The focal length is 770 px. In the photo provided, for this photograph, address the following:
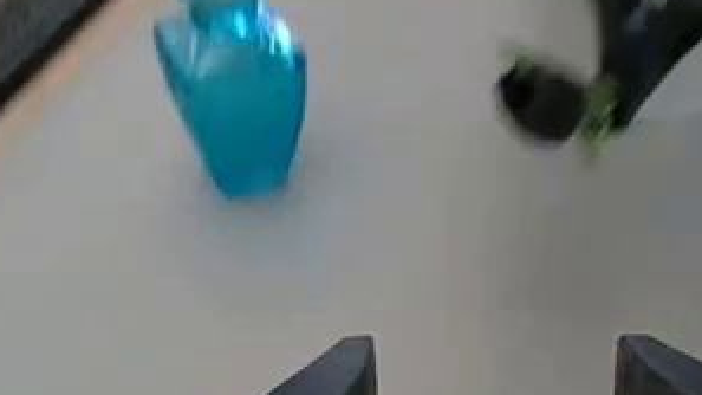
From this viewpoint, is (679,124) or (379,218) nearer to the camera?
(379,218)

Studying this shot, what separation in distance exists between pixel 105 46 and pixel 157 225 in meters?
0.201

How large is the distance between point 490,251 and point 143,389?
7.96 inches

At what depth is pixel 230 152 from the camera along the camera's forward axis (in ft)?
1.458

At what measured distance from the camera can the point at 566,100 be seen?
13.11 inches

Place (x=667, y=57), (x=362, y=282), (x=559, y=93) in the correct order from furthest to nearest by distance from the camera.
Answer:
(x=362, y=282), (x=667, y=57), (x=559, y=93)

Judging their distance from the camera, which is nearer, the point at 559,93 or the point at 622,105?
the point at 559,93

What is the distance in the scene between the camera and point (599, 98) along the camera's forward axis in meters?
0.357

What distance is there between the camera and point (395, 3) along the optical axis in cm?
64.8

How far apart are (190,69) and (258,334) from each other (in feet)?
0.468

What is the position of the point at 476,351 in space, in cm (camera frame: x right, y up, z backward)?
(6.5, -7.9, -38.7)

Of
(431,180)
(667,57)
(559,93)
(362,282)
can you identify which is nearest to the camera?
(559,93)

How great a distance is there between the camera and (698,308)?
0.410 metres

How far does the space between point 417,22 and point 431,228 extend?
0.233 metres

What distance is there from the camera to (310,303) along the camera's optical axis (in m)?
0.413

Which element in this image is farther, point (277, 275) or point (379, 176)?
point (379, 176)

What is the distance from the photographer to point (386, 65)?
58.0 cm

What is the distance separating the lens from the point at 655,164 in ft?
1.641

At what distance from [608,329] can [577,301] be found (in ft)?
0.078

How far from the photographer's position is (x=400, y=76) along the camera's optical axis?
1.871ft

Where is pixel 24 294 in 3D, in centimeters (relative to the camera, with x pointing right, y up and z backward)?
(-17.1, -5.2, -41.8)

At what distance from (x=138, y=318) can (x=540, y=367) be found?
0.209 m

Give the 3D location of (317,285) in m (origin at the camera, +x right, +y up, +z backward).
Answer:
(-0.017, -0.048, -0.422)
